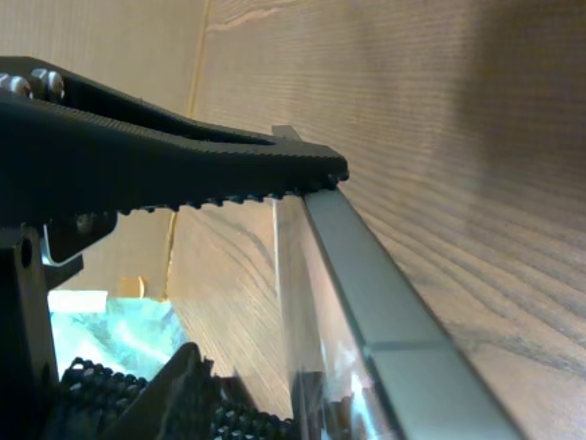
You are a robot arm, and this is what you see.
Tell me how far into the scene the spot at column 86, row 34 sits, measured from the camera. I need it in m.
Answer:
0.608 m
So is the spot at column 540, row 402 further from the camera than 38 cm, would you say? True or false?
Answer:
false
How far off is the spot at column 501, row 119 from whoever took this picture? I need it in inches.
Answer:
8.2 in
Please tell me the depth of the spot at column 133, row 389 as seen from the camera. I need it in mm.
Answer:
122 mm
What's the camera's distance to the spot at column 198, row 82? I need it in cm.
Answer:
68.9 cm
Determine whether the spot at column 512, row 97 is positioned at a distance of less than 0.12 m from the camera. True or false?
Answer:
false
